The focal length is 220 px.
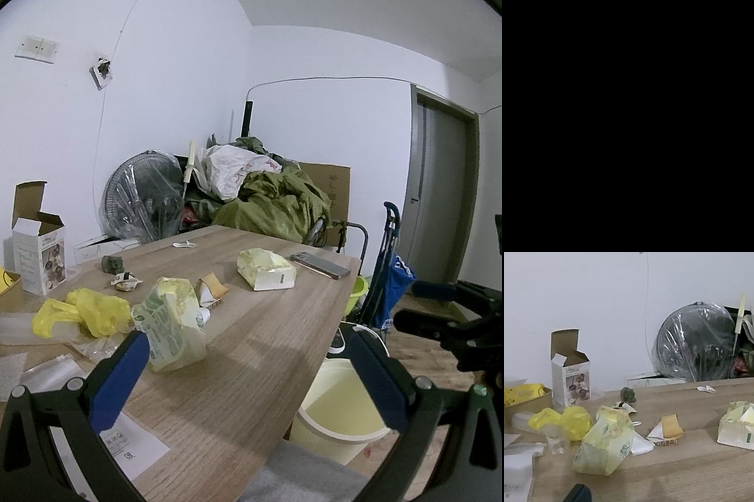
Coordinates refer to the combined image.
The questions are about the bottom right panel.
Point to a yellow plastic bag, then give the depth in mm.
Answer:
[567,417], 453 mm

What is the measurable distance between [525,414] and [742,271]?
1.316 metres

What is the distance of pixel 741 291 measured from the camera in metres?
1.143

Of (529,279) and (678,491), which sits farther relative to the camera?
(529,279)

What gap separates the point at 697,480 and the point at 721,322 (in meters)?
0.846

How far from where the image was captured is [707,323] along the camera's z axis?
36.82 inches

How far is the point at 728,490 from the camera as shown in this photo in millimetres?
258

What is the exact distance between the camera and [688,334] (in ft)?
3.089

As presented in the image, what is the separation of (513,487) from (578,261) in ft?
2.809

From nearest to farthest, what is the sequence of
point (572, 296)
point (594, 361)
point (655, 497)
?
point (655, 497) → point (572, 296) → point (594, 361)

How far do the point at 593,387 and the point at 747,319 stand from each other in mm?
790

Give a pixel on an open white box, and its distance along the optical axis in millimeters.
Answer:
[571, 379], 627 millimeters

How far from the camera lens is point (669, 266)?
97.0 centimetres

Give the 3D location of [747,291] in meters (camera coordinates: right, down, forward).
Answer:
(0.688, -0.571, 1.159)

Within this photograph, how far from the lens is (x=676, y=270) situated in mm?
986

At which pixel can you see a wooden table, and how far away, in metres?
(704, 472), 0.307 metres

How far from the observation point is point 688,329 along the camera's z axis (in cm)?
94.3

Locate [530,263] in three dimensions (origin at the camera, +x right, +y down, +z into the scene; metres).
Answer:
(-0.420, -0.483, 0.766)

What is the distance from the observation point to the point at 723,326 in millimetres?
954

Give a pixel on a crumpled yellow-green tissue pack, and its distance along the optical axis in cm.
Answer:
(605, 445), 33.4 cm

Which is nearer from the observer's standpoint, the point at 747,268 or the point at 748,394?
the point at 748,394
